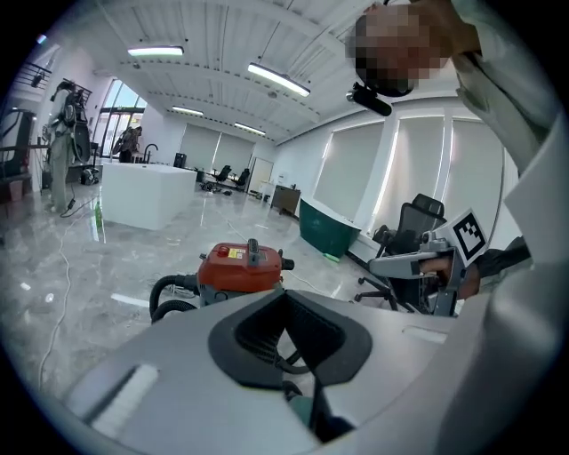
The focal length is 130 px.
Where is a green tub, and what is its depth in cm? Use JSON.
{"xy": [329, 234], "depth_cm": 180.7}
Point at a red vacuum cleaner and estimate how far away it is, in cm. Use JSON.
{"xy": [239, 266], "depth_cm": 39.0}
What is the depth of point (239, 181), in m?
5.95
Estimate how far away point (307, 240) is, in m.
2.18
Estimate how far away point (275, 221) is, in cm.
278.4
